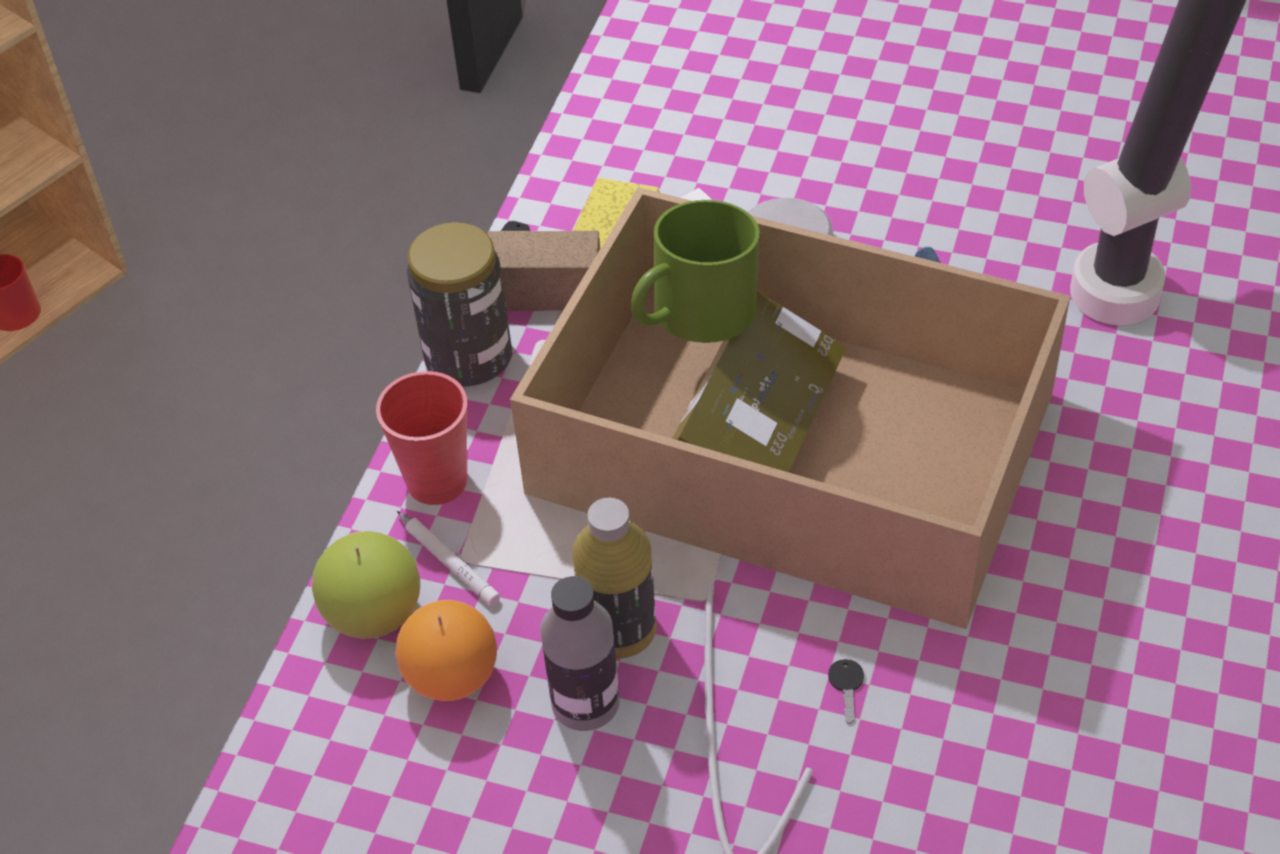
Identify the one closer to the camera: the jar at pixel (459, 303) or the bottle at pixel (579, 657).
The bottle
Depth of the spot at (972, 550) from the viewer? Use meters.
1.40 m
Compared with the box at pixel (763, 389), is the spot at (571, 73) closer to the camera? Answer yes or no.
No
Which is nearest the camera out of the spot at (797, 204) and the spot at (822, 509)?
The spot at (822, 509)
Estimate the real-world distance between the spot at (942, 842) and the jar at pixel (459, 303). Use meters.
0.59 m
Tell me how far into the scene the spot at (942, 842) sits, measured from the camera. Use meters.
1.36 m
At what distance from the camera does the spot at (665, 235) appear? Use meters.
1.57 m
